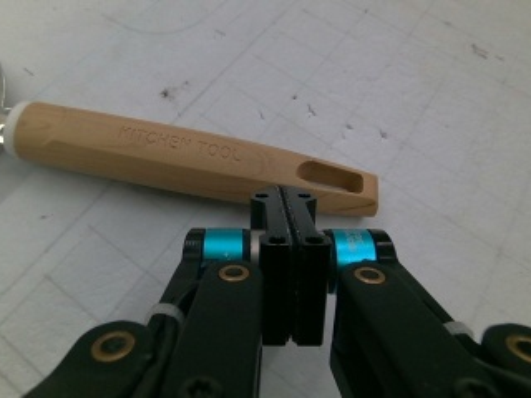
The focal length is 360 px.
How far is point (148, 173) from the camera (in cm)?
11.5
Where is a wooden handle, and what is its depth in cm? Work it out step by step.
Position in the image: (193, 161)
Edges: (7, 126), (377, 197)
Apparent span = √((377 − 7)² + (197 − 126)²) = 377 px
Actual span ≈ 12.1 cm
Distance = focal length × actual span ÷ apparent span = 360 × 12.1 ÷ 377 = 11.6 cm
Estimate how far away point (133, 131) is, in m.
0.115
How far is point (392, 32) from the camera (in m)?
0.169
